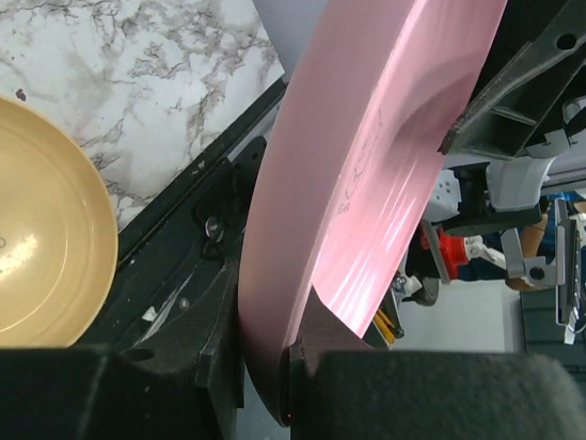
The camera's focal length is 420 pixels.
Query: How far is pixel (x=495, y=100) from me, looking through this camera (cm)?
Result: The depth is 19.5 cm.
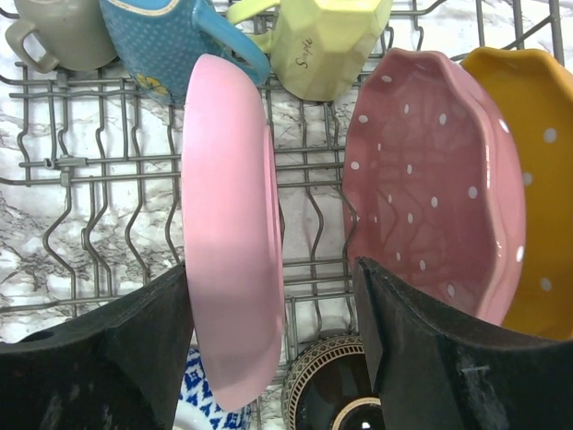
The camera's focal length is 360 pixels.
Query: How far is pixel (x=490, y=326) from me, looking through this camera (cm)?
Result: The depth is 7.9 cm.
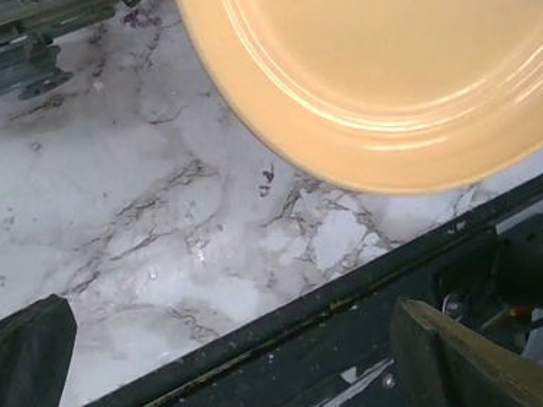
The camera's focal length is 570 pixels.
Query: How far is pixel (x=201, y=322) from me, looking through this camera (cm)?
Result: The depth is 37.1 cm.
